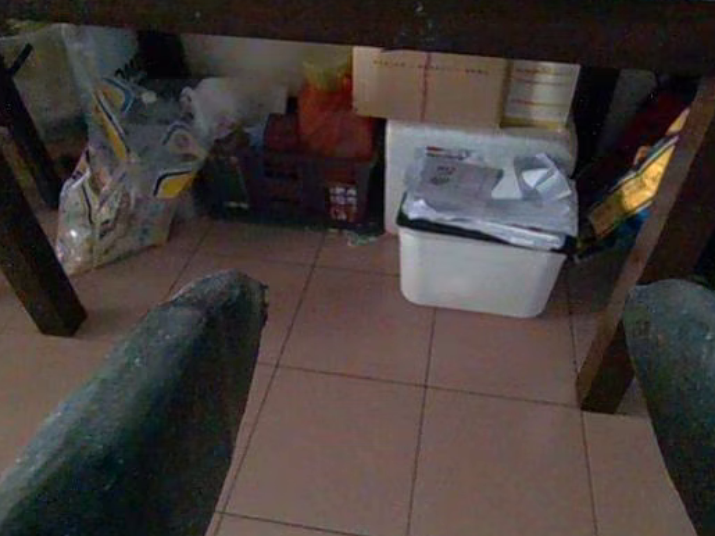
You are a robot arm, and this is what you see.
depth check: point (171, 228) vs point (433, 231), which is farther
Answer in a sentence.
Between point (171, 228) and point (433, 231), the greater distance from the camera belongs to point (171, 228).
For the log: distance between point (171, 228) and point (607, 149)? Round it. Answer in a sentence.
The actual distance between point (171, 228) and point (607, 149) is close to 1.05 m.
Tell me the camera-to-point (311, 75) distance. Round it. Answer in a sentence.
Point (311, 75) appears at a camera distance of 1.18 m.
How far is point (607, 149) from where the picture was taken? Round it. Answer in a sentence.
The distance between the lens and point (607, 149) is 1.30 m.
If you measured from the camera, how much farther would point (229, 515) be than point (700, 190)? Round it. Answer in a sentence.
With point (700, 190) set to zero depth, point (229, 515) sits at 0.24 m.
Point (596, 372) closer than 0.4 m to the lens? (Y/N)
N
